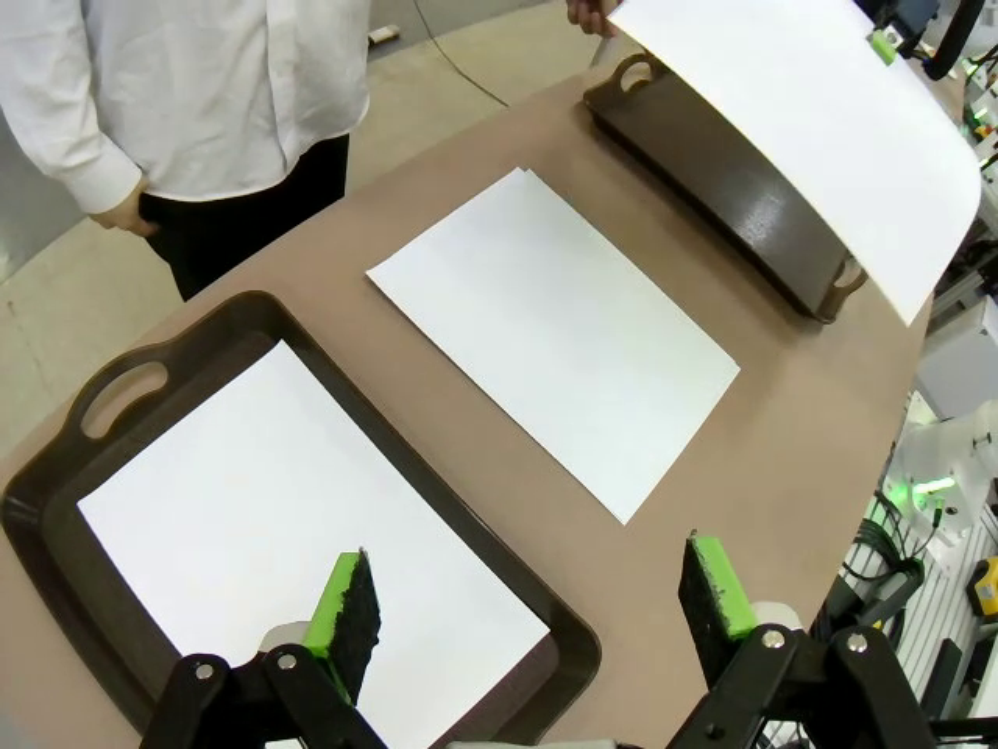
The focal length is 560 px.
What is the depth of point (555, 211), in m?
0.546
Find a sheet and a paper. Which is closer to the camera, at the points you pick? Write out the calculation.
Sheet: pixel (850, 125), depth ~ 31.3 cm
Paper: pixel (521, 292), depth ~ 49.8 cm
Depths: 31.3 < 49.8
Answer: sheet
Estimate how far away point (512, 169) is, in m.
0.554
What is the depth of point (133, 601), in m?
0.321
